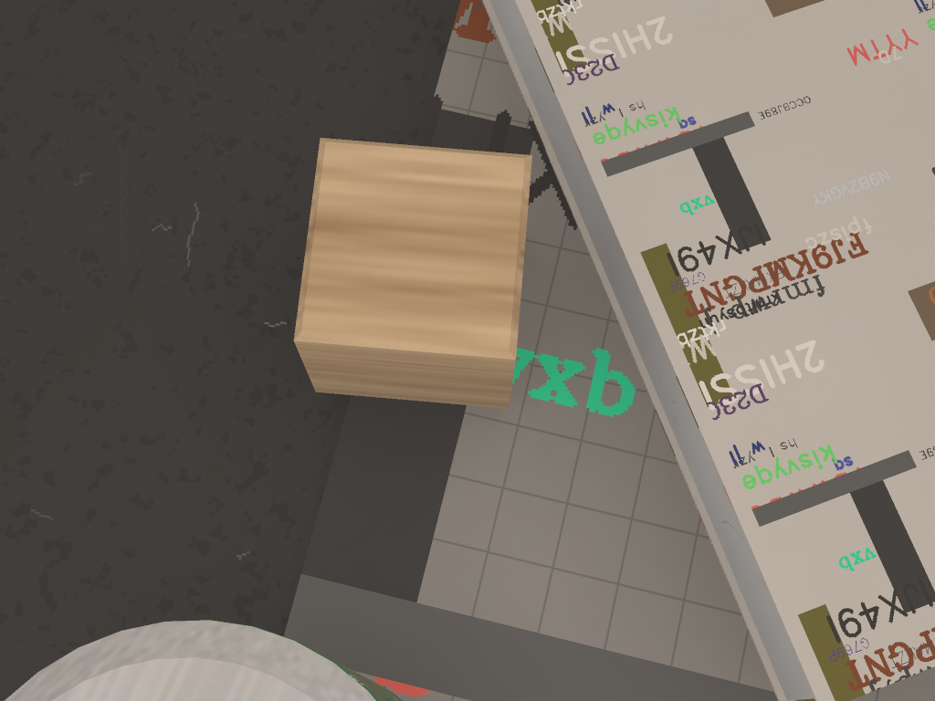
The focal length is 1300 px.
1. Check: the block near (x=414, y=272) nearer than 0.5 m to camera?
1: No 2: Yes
2
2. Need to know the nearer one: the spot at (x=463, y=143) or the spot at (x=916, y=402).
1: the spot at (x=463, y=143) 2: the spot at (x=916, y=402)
2
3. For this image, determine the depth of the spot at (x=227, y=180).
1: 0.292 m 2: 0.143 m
1
